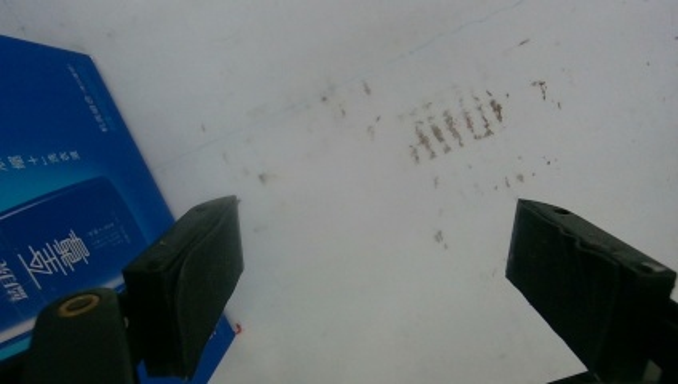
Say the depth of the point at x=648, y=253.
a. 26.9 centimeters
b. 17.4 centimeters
a
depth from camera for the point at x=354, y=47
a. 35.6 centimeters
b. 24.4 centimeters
b
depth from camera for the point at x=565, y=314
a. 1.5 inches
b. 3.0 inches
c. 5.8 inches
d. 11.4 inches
b
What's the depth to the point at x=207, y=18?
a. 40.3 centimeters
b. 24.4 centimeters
b
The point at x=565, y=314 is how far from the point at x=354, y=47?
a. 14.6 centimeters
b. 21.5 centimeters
b
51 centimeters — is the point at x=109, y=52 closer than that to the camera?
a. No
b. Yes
b
